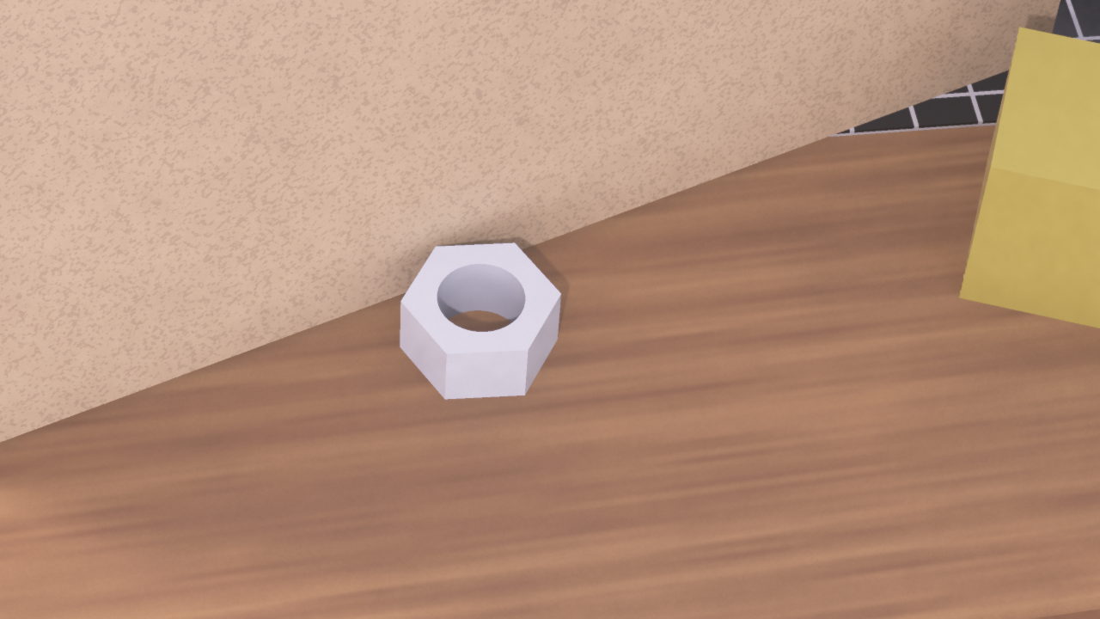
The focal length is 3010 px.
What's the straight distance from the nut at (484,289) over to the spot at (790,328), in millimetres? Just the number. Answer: 73
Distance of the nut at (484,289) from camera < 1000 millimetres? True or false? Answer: True.
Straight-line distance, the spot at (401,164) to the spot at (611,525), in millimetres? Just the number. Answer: 94
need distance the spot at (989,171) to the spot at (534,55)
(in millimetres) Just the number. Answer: 108
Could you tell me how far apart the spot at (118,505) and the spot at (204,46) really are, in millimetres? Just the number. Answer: 114
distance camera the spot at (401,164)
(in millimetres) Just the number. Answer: 675
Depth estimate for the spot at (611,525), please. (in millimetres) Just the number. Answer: 672
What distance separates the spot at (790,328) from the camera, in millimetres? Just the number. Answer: 711
